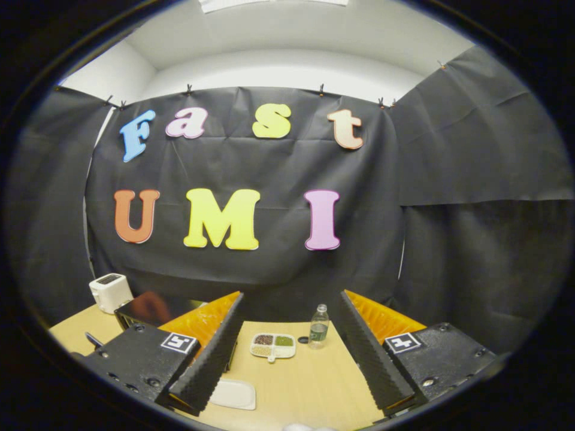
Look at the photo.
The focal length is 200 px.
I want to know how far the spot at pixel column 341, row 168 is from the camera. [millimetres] 899 mm
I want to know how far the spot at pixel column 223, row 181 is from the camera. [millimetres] 844 mm
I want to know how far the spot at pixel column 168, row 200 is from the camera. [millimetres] 769 mm
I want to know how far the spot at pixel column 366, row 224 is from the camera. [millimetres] 877 mm
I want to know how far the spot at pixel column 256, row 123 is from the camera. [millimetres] 885 mm
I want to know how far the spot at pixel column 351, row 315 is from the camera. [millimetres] 107 mm
